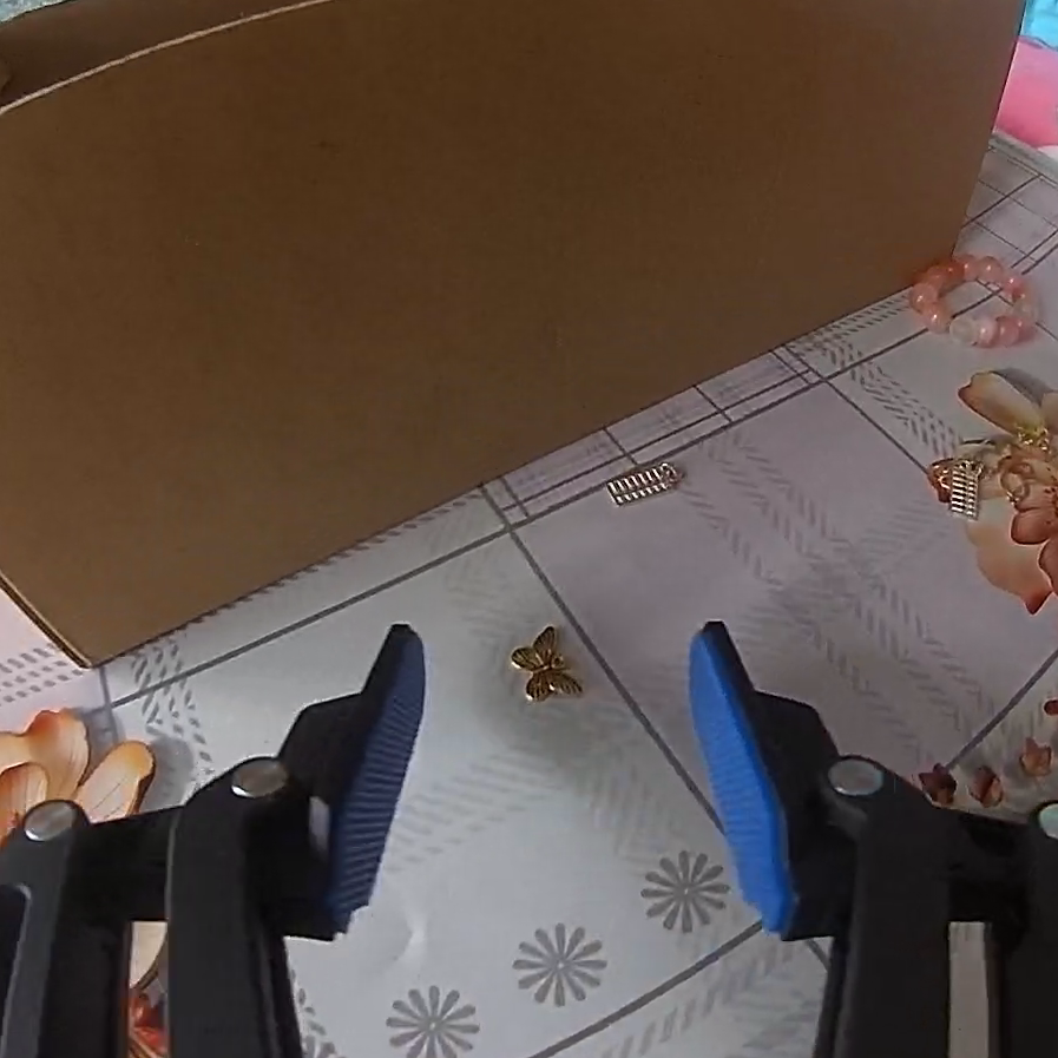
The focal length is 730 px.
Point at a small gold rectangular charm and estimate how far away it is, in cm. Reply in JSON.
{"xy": [641, 488], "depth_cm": 16.9}
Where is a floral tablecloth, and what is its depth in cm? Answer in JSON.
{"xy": [792, 612], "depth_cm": 14.6}
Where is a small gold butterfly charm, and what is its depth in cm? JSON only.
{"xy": [546, 665], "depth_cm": 13.9}
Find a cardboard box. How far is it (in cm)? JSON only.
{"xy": [379, 282], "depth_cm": 11.4}
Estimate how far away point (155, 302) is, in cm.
9.3
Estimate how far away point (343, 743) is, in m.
0.084
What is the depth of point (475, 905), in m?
0.107
